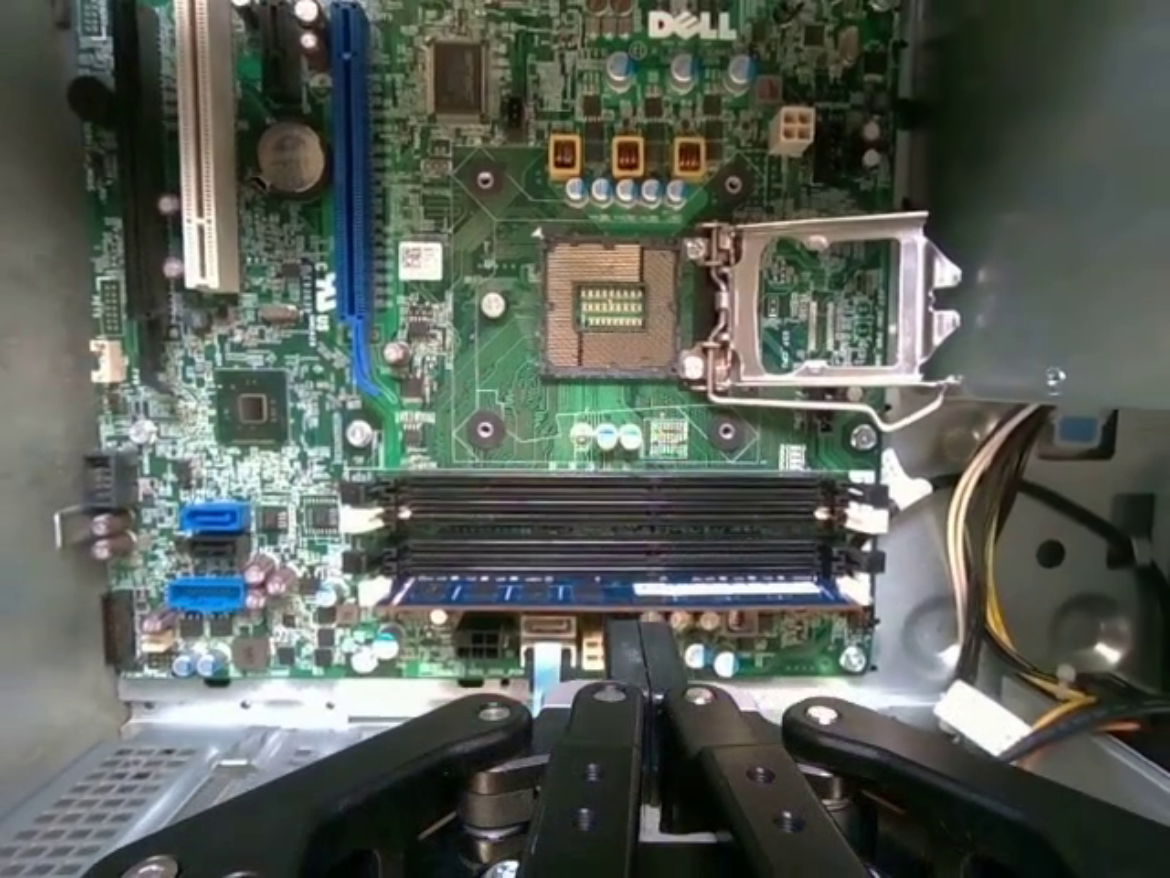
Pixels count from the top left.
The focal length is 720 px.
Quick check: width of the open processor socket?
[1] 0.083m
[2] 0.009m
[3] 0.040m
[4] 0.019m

[3]

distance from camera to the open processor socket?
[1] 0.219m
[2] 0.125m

[1]

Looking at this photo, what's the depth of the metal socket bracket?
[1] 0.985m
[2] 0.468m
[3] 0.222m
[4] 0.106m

[3]

